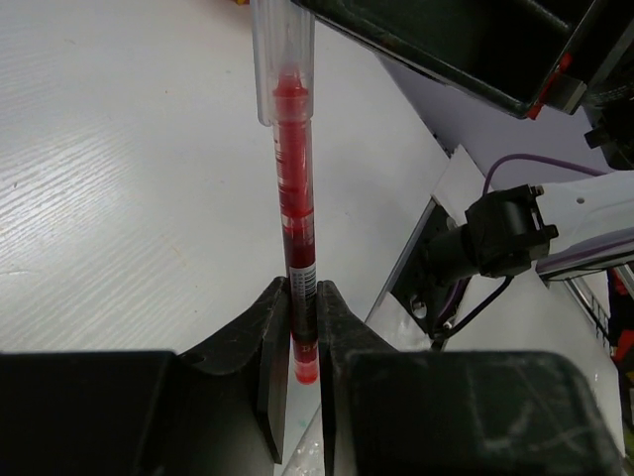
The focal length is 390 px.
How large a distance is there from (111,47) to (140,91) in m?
0.043

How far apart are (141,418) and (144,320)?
259mm

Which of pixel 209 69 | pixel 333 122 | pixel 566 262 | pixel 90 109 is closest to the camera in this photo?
pixel 90 109

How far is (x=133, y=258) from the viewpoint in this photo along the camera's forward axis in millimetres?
273

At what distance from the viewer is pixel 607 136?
20.5 cm

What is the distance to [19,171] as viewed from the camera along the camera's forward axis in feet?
0.804

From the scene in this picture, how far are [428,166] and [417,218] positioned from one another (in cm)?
11.9

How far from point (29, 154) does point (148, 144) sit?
0.081 m

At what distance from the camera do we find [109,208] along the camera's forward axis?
273 millimetres

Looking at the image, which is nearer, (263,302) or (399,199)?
(263,302)

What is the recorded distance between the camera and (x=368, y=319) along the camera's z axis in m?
0.402

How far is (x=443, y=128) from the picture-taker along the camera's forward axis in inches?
27.70

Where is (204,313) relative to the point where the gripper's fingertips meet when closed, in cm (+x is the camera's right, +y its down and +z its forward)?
(-8.1, 3.7, 14.3)

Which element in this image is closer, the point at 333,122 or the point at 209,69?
the point at 209,69

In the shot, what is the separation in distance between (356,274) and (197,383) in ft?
1.265

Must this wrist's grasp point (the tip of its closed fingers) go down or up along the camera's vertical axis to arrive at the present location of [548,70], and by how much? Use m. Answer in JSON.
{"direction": "up", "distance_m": 0.066}

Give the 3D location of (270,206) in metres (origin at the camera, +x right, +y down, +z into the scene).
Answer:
(-0.047, -0.035, 0.369)

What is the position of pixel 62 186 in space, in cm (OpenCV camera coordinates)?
(-17.3, -3.8, 25.8)

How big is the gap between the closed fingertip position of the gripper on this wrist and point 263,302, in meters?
0.038

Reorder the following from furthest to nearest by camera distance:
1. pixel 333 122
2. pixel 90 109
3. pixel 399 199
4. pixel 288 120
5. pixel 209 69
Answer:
pixel 399 199, pixel 333 122, pixel 209 69, pixel 90 109, pixel 288 120

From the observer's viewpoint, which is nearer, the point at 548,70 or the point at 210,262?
the point at 548,70

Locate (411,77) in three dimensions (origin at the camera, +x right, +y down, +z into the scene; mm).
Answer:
(161, -290, 675)

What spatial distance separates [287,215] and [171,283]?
0.653 ft

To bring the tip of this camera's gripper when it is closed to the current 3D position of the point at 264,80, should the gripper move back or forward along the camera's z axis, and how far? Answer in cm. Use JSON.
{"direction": "back", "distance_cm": 5.5}

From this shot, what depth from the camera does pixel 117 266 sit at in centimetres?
26.4

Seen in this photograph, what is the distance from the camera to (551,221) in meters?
0.378

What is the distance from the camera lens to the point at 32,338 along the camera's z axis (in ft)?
0.724
